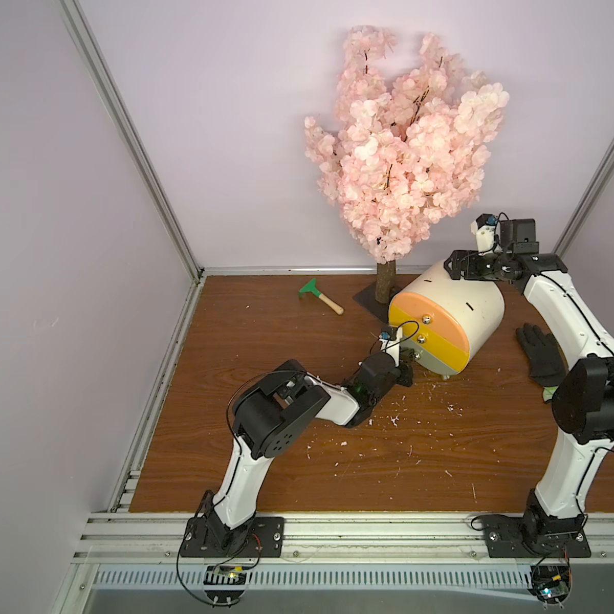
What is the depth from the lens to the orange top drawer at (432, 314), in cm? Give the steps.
True span: about 19.3 cm
Opposite edges: (398, 292), (466, 335)
Apparent span = sqrt((466 - 398)^2 + (335 - 292)^2) = 80 px
Focal length: about 370 px
Distance from the camera = focal length * true span / apparent span = 370 * 19.3 / 80 = 89.3 cm
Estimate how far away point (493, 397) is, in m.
0.951
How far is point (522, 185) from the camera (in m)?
1.024
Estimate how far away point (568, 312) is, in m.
0.567
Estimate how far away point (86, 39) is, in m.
0.742
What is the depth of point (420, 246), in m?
0.904
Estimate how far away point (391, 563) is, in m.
0.725
